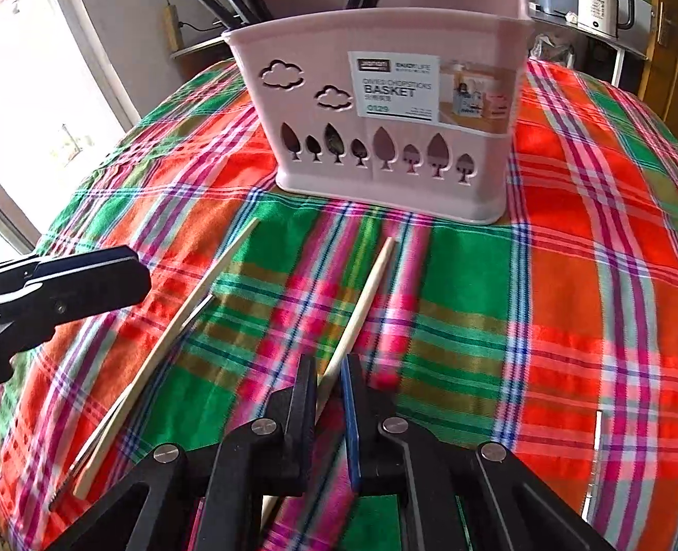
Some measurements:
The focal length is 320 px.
Tell me whether point (476, 323) is closer to the camera than point (118, 346). Yes or no?
Answer: yes
Tell me whether point (152, 384) is closer to the camera than point (123, 175). Yes or no?
Answer: yes
Tell me whether point (108, 176) is closer to the camera than point (456, 182). Yes or no?
Answer: no
depth from camera for point (307, 254)
Reply in plain English.
Answer: The distance from the camera to point (307, 254) is 16.4 cm.
Tell me how far it is between point (456, 182) and point (307, 254). Reply in plain English.
Answer: Going straight from point (456, 182) to point (307, 254) covers 8.7 cm.
